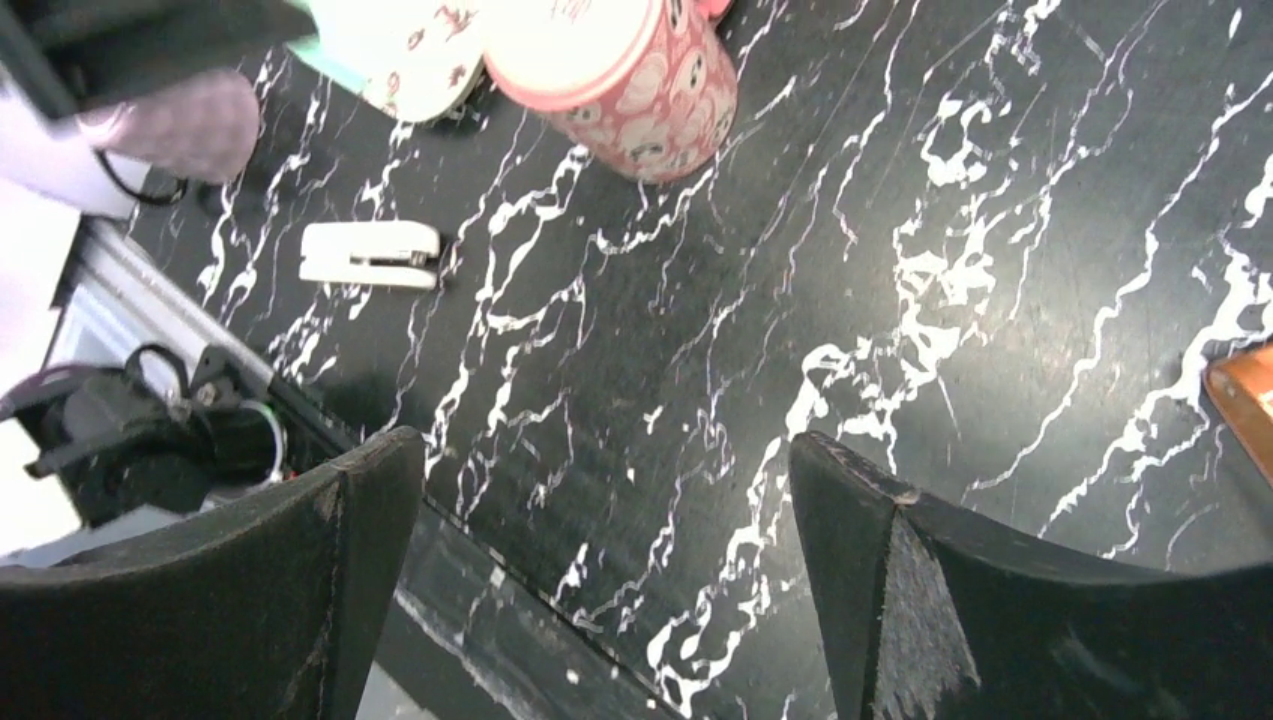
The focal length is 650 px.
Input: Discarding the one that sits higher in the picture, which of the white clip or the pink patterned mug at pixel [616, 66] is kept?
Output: the white clip
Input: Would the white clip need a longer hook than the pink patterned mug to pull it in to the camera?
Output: yes
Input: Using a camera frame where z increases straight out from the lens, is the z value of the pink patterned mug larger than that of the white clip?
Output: no
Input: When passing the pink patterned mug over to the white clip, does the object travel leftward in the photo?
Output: yes
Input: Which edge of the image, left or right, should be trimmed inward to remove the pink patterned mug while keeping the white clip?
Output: right
